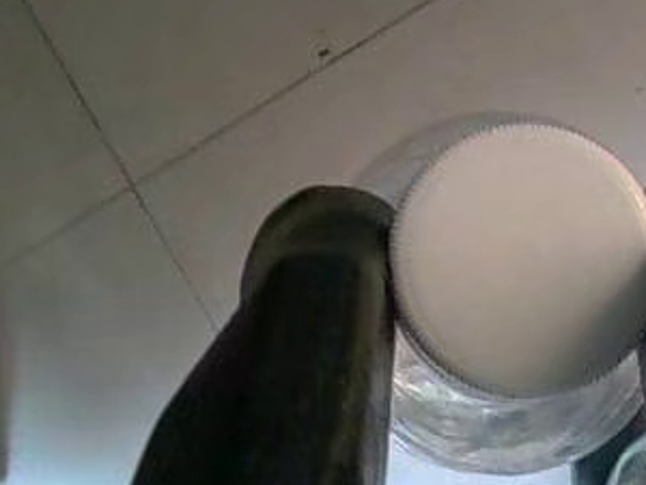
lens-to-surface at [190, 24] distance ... 65 centimetres.
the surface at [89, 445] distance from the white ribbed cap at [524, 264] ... 66 centimetres.
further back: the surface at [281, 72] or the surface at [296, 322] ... The surface at [281, 72].
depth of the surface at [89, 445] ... 70 centimetres.
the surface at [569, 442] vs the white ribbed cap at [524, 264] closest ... The white ribbed cap at [524, 264].
